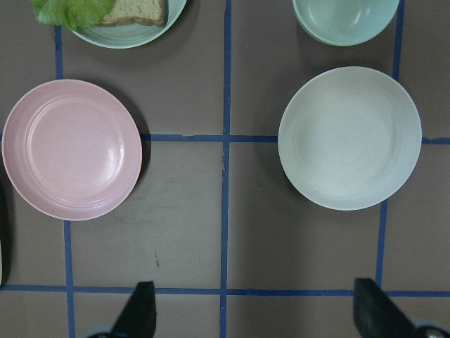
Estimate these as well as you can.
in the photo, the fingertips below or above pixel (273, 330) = above
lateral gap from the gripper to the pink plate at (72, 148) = left by 9.6 inches
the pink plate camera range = 19.1 inches
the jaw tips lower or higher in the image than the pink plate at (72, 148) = lower
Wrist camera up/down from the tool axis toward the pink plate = up
